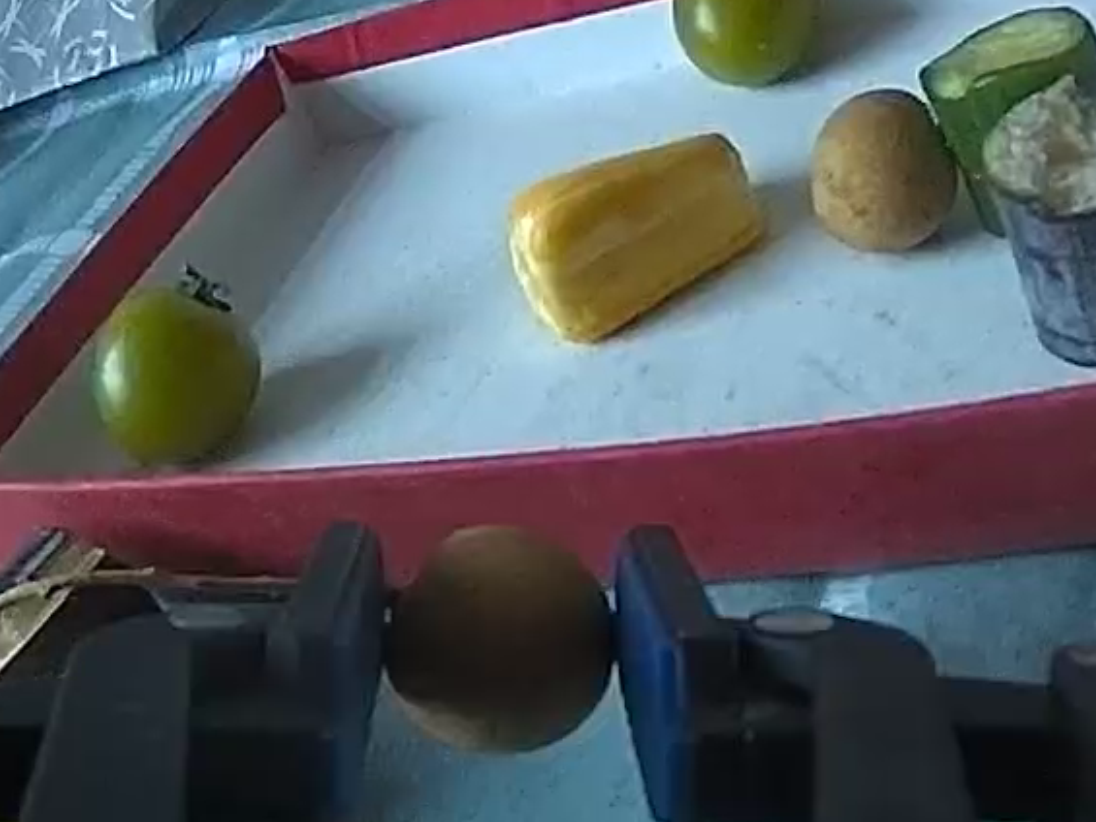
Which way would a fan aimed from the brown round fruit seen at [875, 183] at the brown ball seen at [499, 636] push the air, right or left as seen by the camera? left
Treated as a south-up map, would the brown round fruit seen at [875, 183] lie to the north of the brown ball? no
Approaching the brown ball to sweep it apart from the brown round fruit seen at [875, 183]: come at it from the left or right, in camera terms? right
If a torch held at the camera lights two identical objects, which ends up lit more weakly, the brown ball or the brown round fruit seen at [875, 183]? the brown round fruit
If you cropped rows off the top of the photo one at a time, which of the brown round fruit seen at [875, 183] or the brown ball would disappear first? the brown round fruit
